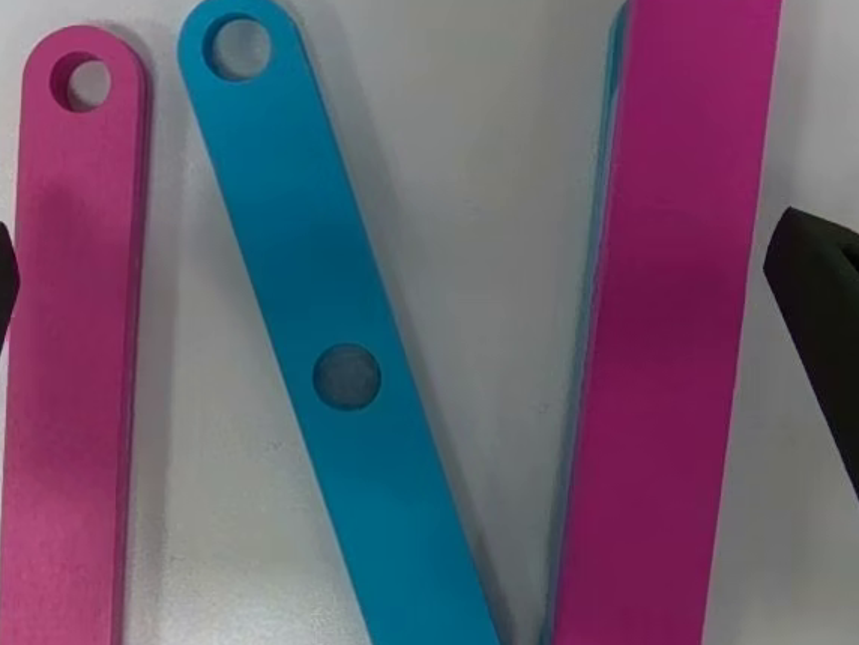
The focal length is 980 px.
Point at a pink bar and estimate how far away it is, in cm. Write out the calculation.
Position in the image: (80, 148)
Edges: (8, 415), (131, 421)
Size in the image = √((131 - 8)² + (421 - 415)²) = 123 px
Physical size ≈ 1.8 cm
Depth = focal length · physical size / size in the image = 980 · 1.8 / 123 = 14.3 cm
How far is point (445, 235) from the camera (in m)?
0.147
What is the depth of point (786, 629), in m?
0.143
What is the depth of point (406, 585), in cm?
14.1
